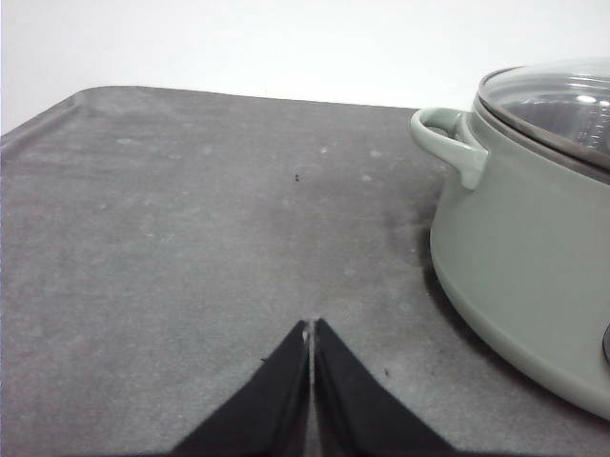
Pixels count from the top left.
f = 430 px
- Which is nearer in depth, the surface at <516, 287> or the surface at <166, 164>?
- The surface at <516, 287>.
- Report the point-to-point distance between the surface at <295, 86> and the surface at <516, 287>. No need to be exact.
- 57 cm.
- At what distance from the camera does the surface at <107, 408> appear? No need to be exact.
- 23 cm.
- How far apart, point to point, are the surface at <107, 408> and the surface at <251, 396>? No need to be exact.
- 19 cm.
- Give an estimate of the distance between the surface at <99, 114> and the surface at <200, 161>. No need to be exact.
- 21 cm.
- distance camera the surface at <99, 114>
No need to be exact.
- 59 cm.
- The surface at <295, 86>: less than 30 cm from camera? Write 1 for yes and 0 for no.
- 0
